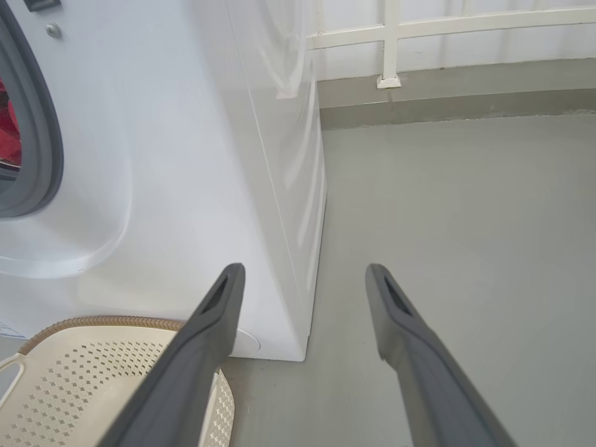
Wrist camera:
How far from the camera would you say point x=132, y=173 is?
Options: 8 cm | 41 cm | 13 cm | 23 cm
23 cm
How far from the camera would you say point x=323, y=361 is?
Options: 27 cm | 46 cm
46 cm
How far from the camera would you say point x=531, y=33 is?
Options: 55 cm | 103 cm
103 cm
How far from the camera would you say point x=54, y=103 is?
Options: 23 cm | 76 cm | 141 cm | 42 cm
23 cm
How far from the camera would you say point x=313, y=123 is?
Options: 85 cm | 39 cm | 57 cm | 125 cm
57 cm
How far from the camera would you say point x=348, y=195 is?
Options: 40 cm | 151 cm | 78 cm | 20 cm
78 cm
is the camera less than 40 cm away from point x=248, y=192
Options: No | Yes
Yes
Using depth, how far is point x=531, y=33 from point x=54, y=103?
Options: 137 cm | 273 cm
137 cm
